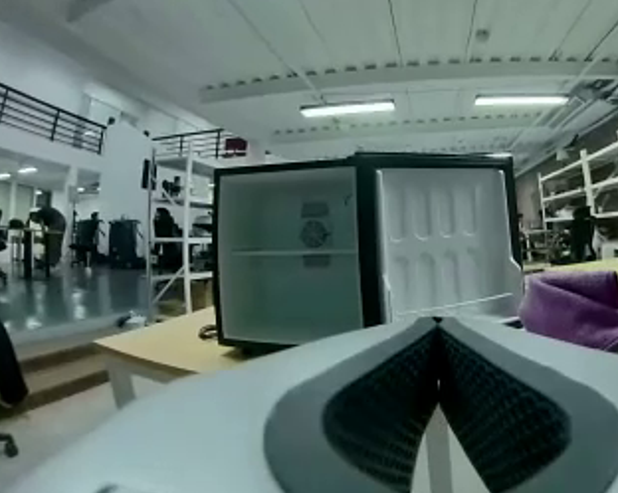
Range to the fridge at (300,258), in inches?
around 38.3 in
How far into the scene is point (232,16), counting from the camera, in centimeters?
around 225.2 cm
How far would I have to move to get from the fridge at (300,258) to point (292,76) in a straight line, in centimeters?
around 306.5 cm
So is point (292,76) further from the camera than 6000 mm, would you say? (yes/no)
no
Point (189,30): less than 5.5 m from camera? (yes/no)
yes
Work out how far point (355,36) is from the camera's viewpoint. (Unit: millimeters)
around 2385 mm
